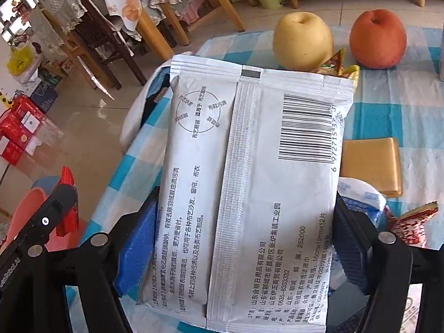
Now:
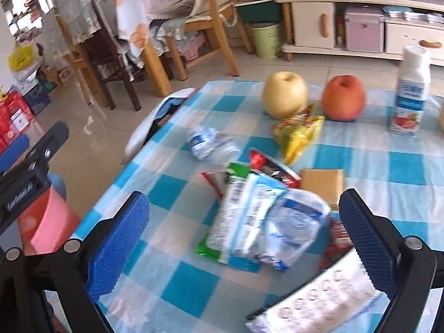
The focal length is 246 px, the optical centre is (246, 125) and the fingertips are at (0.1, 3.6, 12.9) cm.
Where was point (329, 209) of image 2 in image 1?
[384, 201]
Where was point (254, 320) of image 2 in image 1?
out of view
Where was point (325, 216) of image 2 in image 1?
[382, 211]
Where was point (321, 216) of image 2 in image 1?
[376, 212]
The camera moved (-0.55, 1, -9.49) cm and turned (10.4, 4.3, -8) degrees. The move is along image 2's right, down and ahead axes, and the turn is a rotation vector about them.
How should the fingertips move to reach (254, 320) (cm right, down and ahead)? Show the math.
In image 1: out of view, so can't triangulate
Estimated depth ≈ 15.6 cm
Right of the camera ≈ 0.7 cm
Down from the camera ≈ 16.1 cm
Offset = (right, down, depth) − fingertips = (0.7, 16.1, 15.6) − (0.1, 3.6, 12.9) = (0.6, 12.5, 2.7) cm
Would closing now pinch that exact spot? no
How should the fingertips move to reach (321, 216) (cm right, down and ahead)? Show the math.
In image 1: (376, 212)
Lens distortion: too large to triangulate
Estimated depth ≈ 24.6 cm
Right of the camera ≈ 8.1 cm
Down from the camera ≈ 9.8 cm
Offset = (right, down, depth) − fingertips = (8.1, 9.8, 24.6) − (0.1, 3.6, 12.9) = (8.0, 6.2, 11.7) cm
Would closing now pinch that exact spot? no
